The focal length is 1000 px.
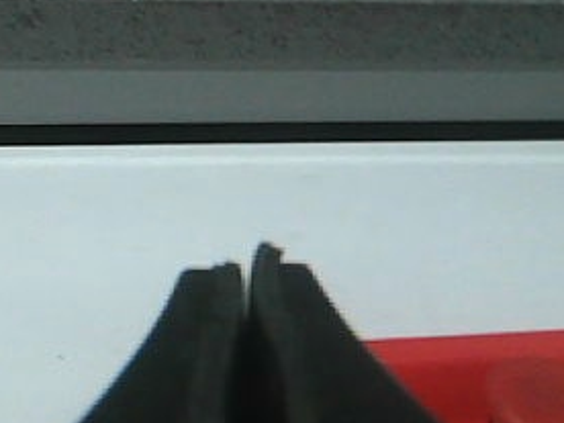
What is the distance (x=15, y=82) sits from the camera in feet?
1.83

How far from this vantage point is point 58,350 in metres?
0.46

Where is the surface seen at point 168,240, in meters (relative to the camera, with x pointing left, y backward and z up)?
(0.059, -0.523, -0.015)

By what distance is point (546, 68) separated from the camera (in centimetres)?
60.0

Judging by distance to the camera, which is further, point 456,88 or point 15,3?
point 456,88

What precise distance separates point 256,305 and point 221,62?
0.46 m

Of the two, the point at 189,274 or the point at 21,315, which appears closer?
the point at 189,274

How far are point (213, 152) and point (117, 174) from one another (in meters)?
0.06

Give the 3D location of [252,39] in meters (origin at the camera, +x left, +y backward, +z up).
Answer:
(0.016, -0.551, 0.095)

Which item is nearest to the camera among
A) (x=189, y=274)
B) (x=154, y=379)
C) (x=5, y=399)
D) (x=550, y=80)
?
(x=154, y=379)

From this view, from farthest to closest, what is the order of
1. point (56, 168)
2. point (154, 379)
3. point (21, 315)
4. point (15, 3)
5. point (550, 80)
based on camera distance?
1. point (550, 80)
2. point (56, 168)
3. point (15, 3)
4. point (21, 315)
5. point (154, 379)

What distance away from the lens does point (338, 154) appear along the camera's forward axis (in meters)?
0.60

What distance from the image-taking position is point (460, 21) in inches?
22.13

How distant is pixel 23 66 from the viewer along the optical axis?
547mm

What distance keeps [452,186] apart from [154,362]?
0.50 metres

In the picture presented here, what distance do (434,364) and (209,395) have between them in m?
0.35

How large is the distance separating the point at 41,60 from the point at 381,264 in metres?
0.21

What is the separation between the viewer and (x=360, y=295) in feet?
1.65

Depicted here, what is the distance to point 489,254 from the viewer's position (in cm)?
53.7

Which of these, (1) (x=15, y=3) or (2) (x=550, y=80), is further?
(2) (x=550, y=80)

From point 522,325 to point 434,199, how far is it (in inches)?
3.99

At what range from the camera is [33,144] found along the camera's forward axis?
59.1 cm

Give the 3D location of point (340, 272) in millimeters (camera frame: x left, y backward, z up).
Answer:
(-29, -516, -31)
